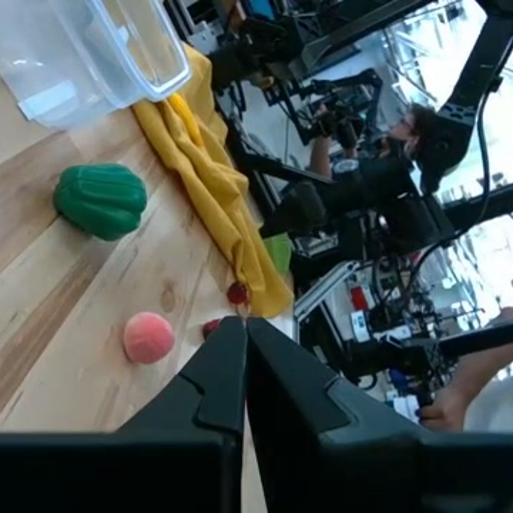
(1) Which sideways error, left or right from the camera's view, does the red ball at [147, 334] have when the gripper is the reference?
Solution: Left
(2) Would the test x < width / 2 evaluate to true for the red ball?
Solution: Yes
